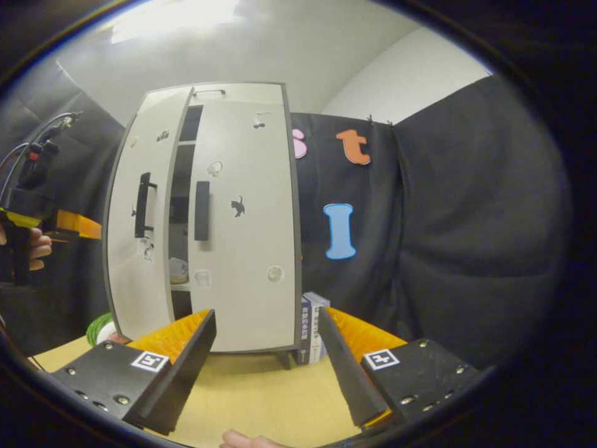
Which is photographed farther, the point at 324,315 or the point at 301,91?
the point at 301,91

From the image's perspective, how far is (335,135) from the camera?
1.09 meters

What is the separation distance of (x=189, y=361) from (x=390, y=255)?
118.6cm

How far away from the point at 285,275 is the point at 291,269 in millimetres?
23

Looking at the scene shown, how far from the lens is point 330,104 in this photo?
6.697 ft

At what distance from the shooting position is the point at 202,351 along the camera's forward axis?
0.09 meters

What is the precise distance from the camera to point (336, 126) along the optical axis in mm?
1105

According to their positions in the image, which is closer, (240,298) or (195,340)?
(195,340)

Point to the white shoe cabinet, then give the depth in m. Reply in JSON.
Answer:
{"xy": [240, 218], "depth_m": 0.463}

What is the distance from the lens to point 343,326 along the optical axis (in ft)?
0.37

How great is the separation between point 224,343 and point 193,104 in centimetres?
80.7

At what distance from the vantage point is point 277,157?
0.51 m

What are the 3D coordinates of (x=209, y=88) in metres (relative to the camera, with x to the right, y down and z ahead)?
(-0.279, -0.542, 0.491)

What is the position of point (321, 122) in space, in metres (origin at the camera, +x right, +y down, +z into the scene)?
(0.165, -0.706, 1.092)

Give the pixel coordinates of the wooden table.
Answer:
[253, 392]

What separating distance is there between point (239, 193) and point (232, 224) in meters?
0.09

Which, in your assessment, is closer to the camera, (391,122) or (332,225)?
(332,225)

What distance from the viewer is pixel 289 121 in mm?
545

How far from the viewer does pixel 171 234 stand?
65.3 centimetres
